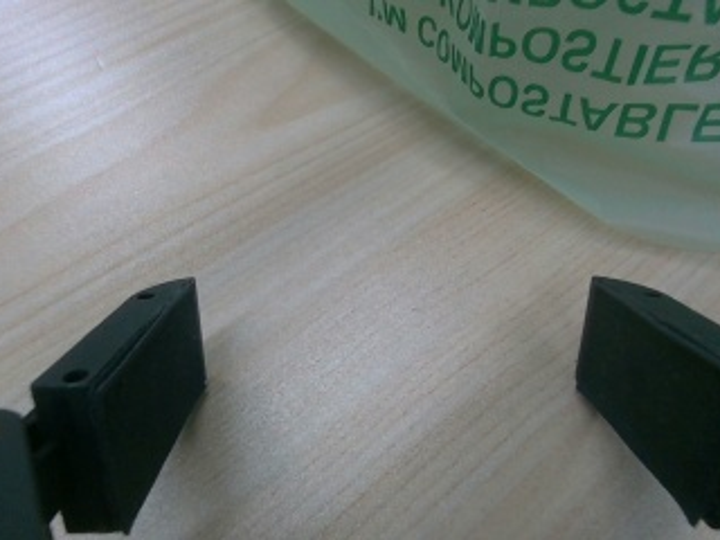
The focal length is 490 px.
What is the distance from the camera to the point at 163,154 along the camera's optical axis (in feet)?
0.442

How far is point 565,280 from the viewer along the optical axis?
118mm

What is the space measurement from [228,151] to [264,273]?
0.134 ft

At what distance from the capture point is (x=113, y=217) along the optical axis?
4.89 inches

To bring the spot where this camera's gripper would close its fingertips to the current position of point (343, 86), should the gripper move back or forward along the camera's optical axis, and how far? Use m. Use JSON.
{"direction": "forward", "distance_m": 0.036}

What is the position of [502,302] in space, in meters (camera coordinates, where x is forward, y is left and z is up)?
(0.115, -0.034, -0.008)

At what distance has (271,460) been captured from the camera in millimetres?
97

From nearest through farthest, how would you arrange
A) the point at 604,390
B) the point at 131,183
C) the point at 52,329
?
the point at 604,390 → the point at 52,329 → the point at 131,183

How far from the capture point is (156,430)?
7.3 centimetres

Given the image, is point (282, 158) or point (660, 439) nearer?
point (660, 439)

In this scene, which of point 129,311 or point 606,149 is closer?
point 129,311

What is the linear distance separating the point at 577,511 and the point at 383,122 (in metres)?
0.108

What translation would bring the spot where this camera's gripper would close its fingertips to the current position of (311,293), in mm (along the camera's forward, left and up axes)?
(1, 19, 2)

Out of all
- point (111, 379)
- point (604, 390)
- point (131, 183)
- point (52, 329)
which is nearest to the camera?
point (111, 379)

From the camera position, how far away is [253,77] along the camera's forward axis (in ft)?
0.494

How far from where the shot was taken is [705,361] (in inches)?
2.56

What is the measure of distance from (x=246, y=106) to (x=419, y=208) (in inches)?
2.40

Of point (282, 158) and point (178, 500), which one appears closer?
point (178, 500)

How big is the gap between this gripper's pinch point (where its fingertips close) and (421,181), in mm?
38

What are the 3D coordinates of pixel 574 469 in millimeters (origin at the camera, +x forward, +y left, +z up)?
(98, -43, -40)

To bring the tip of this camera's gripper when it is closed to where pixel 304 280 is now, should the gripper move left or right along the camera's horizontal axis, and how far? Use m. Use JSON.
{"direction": "left", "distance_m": 0.021}

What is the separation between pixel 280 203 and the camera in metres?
0.128

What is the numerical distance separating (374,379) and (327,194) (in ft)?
0.167

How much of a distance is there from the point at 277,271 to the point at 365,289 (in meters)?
0.022

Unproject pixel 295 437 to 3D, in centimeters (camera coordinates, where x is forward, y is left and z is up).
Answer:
(9.9, 1.3, -3.4)

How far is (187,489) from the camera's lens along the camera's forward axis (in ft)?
0.308

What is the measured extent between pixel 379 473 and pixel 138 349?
0.177ft
